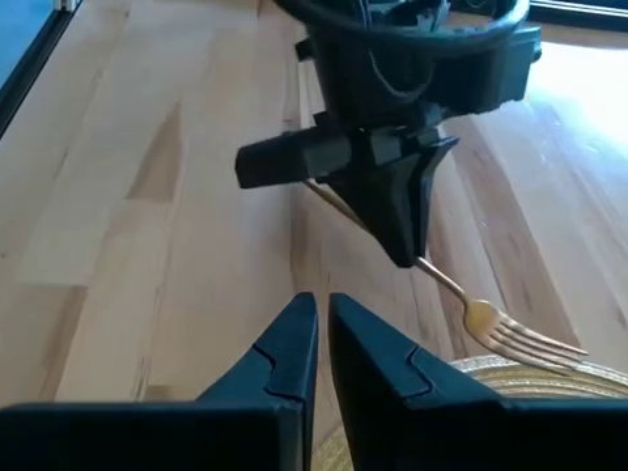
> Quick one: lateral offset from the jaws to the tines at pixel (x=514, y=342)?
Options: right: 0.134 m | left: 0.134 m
right: 0.134 m
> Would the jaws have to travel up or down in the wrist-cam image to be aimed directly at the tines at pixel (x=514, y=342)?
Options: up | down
down
